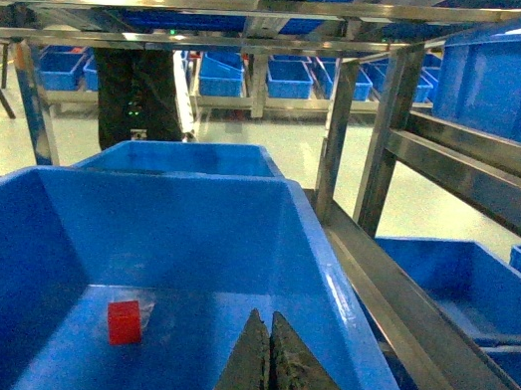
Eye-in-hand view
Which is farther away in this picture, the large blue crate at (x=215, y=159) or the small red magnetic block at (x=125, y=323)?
That's the large blue crate.
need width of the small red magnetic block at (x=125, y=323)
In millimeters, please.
It measures about 35 millimeters.
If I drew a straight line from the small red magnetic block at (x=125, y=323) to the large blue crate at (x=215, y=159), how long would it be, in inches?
Roughly 23.0 inches in a straight line.
